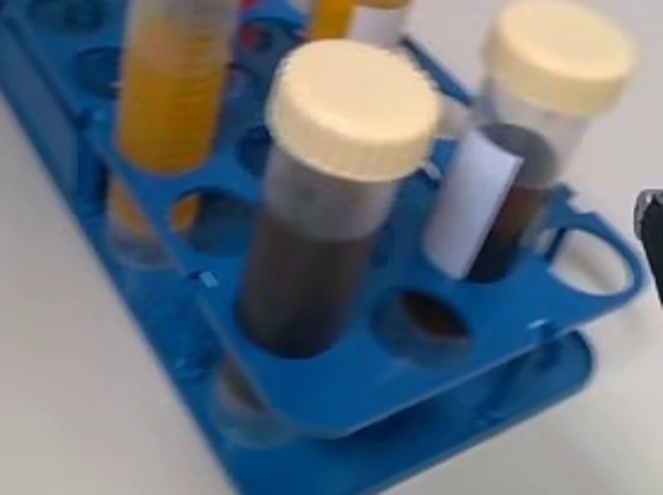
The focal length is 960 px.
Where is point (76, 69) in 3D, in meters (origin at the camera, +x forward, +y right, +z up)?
(0.297, -0.081, 0.057)

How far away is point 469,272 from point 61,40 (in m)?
0.147

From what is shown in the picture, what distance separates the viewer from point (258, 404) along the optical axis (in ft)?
0.843

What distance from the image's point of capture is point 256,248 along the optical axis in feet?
0.752

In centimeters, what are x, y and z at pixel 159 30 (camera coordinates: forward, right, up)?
(24.1, -4.4, 5.6)

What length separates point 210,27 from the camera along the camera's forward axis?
24.3 cm

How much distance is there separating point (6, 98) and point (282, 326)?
0.537 ft

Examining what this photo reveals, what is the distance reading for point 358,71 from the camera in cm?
20.5

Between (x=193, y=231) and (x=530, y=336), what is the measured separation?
0.316 feet

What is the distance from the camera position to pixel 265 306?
0.234m

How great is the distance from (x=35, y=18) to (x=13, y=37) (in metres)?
0.026

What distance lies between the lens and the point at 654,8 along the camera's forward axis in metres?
0.508

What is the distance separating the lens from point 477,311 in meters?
0.269

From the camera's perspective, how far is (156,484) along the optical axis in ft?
0.829

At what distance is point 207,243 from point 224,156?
0.108ft

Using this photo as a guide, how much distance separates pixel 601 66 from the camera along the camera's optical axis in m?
0.230

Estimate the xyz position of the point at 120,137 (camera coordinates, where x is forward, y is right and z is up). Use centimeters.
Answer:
(27.4, -6.1, 3.2)
